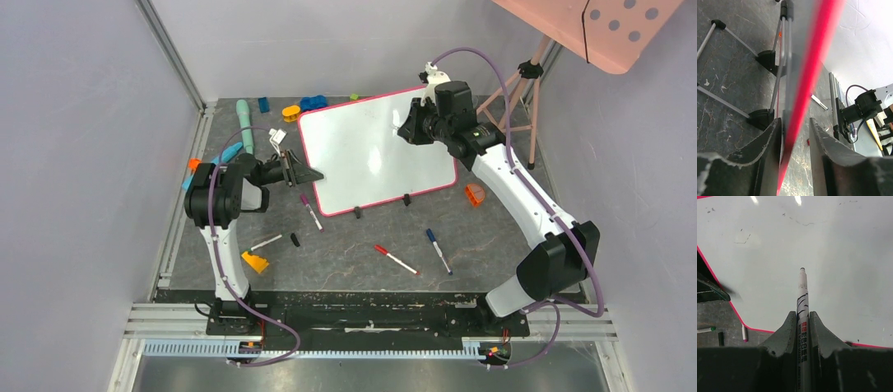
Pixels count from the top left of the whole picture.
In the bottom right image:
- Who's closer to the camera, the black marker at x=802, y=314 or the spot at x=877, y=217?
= black marker at x=802, y=314
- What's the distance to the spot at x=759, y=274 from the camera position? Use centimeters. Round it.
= 31
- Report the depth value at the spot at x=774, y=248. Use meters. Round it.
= 0.26
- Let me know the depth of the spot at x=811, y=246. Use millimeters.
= 243
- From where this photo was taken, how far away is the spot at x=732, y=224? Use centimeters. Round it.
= 26
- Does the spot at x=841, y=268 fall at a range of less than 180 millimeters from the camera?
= no
